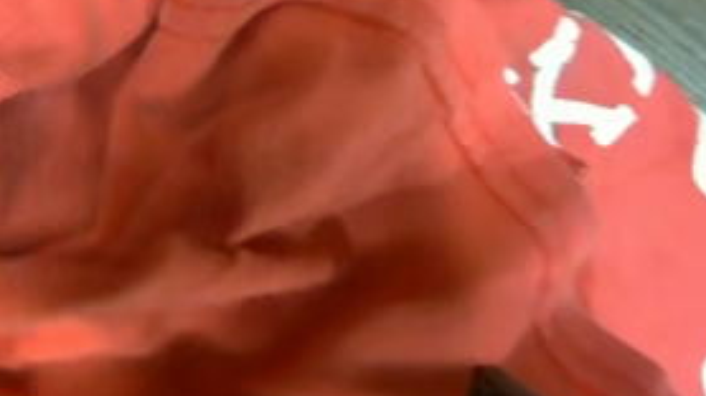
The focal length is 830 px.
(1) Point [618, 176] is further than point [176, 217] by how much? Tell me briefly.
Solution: Roughly 51 mm.
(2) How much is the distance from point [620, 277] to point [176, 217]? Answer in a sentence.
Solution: I get 116 mm.
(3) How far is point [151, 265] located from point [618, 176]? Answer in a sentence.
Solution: It's about 111 mm.
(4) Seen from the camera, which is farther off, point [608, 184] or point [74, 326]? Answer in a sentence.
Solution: Point [608, 184] is the more distant one.
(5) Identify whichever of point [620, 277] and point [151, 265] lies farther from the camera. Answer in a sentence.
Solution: Point [620, 277] sits farther back.
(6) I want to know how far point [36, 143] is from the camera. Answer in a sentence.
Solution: It's 139 mm away.
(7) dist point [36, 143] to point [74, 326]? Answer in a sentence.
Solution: My estimate is 33 mm.
